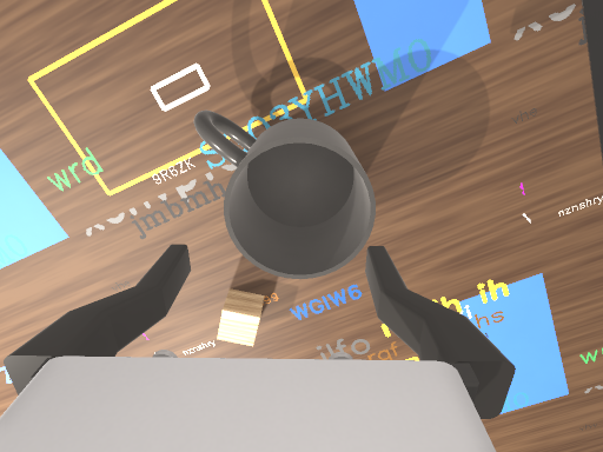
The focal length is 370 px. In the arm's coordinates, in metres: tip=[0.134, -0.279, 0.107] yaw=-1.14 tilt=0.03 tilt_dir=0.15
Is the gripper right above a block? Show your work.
Block: at (240, 317)
Where the gripper would land: (290, 162)
Offset right in the image ≈ -0.039 m
Offset up in the image ≈ -0.119 m
Image right, in the arm's axes = (cos(yaw), sin(yaw)) = (cos(-1.14), sin(-1.14)) = (0.418, -0.909)
Image up, in the arm's axes = (-sin(yaw), cos(yaw)) = (0.909, 0.418)
Move = offset right × image right + offset up × image up = -0.039 × (0.418, -0.909) + (-0.119) × (0.909, 0.418) = (-0.124, -0.014) m
Target = tip + move = (0.134, -0.279) + (-0.124, -0.014) = (0.010, -0.293) m
Length of the move = √((-0.124)² + (-0.014)²) = 0.125 m
Lined up (within 0.02 m)? 0.125 ≥ 0.02, so no
